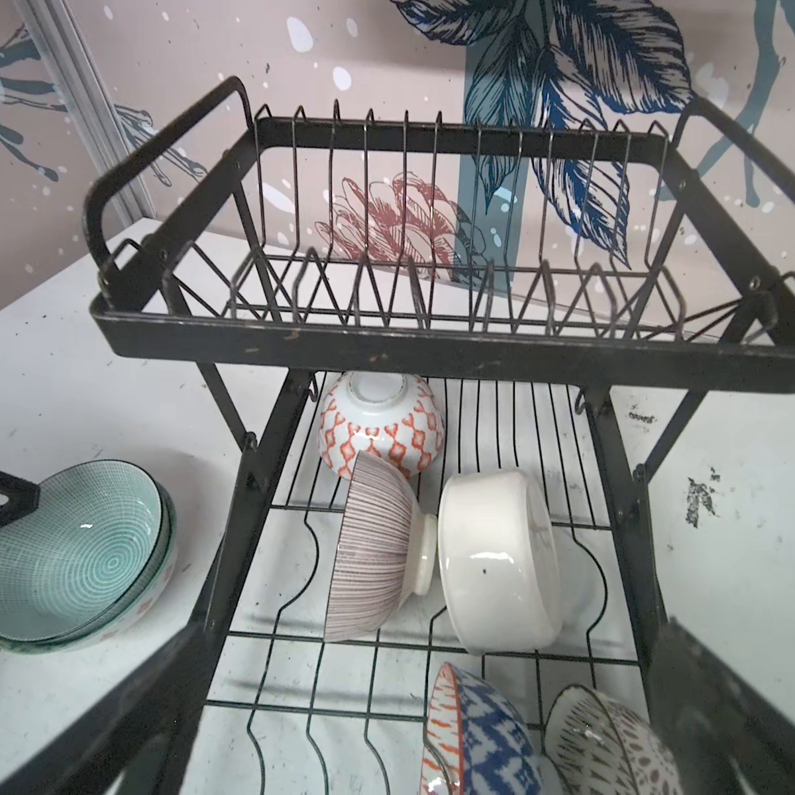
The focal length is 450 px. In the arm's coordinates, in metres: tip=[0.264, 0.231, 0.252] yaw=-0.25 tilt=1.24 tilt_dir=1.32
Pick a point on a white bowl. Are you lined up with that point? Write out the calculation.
White bowl: pixel (378, 415)
Going straight down, the gripper lands at: (418, 782)
Error right in the image ~ -0.035 m
Error up in the image ~ 0.208 m
Image right, in the arm's axes = (cos(yaw), sin(yaw)) = (cos(-0.25), sin(-0.25)) = (0.969, -0.247)
Image up, in the arm's axes = (-sin(yaw), cos(yaw)) = (0.247, 0.969)
Move = error right * image right + error up * image up = -0.035 * (0.969, -0.247) + 0.208 * (0.247, 0.969) = (0.017, 0.210) m
Goal = tip + move = (0.264, 0.231) + (0.017, 0.210) = (0.281, 0.441) m
Distance to move = sqrt(0.017**2 + 0.210**2) = 0.211 m
Lined up (within 0.02 m)? 0.211 >= 0.02, so no
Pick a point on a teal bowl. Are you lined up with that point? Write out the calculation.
Teal bowl: pixel (69, 561)
Going straight down, the gripper lands at: (418, 782)
Error right in the image ~ -0.258 m
Error up in the image ~ 0.117 m
Image right, in the arm's axes = (cos(yaw), sin(yaw)) = (cos(-0.25), sin(-0.25)) = (0.969, -0.247)
Image up, in the arm's axes = (-sin(yaw), cos(yaw)) = (0.247, 0.969)
Move = error right * image right + error up * image up = -0.258 * (0.969, -0.247) + 0.117 * (0.247, 0.969) = (-0.221, 0.177) m
Goal = tip + move = (0.264, 0.231) + (-0.221, 0.177) = (0.043, 0.408) m
Distance to move = sqrt((-0.221)**2 + 0.177**2) = 0.283 m
Lined up (within 0.02 m)? 0.283 >= 0.02, so no
